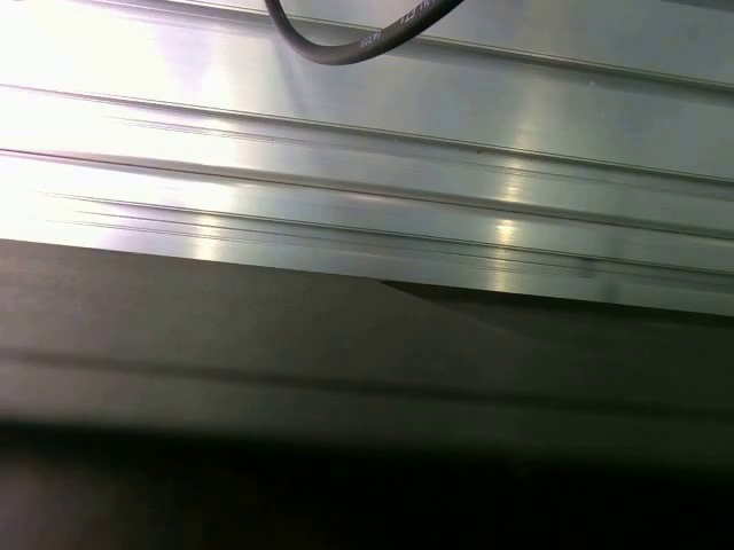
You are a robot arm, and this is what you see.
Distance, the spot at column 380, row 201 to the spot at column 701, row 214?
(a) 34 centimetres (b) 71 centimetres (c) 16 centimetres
c
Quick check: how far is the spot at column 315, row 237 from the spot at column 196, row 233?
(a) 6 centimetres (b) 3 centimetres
a
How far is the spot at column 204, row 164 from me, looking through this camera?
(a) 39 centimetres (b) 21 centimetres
b
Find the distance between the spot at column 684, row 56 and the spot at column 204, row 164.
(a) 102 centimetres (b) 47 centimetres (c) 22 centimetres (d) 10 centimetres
c
